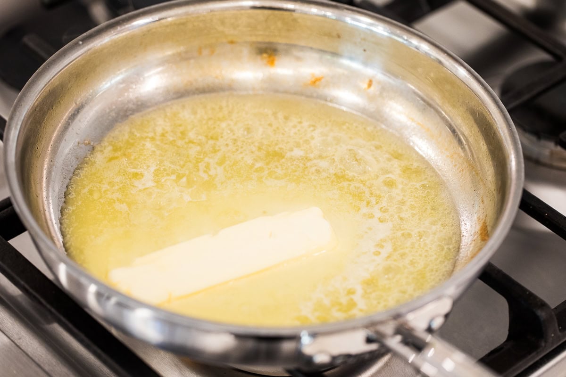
The object referred to as the stick of butter at (224,256) is roughly 110 millimetres long.
The real-world length of the yellow liquid butter at (255,181) comes to approximately 214 millimetres.
The Euclidean distance from the yellow liquid butter at (255,181) to the stick of butter at (224,256) measures 72 millimetres.
